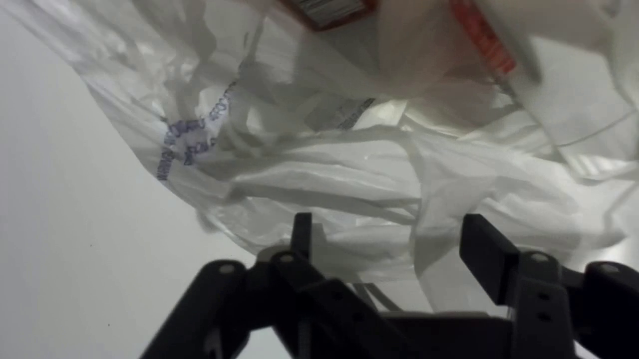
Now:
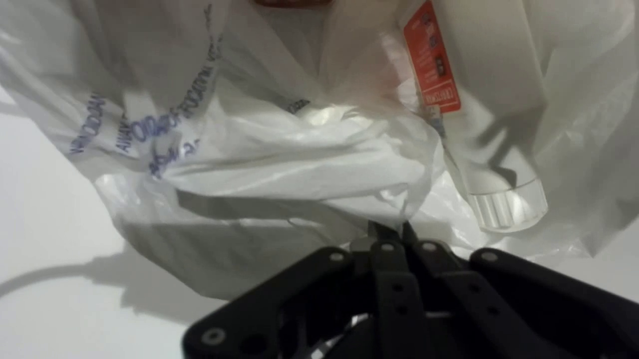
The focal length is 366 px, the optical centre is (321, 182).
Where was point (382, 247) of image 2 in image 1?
on the gripper
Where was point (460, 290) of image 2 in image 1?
on the gripper
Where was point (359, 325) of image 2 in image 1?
on the gripper
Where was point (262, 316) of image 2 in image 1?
on the gripper
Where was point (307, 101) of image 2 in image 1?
[373, 99]
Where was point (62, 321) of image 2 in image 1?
hidden
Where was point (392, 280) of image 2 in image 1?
on the gripper
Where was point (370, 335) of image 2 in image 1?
on the gripper
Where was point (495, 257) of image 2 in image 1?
on the gripper
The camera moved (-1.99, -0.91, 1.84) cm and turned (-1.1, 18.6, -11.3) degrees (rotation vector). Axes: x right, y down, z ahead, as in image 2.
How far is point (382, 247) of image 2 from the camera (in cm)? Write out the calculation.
In image 1: it moves with the camera, so can't triangulate
Estimated depth ≈ 12.7 cm
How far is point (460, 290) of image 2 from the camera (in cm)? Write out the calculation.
In image 1: it moves with the camera, so can't triangulate
Estimated depth ≈ 9.6 cm
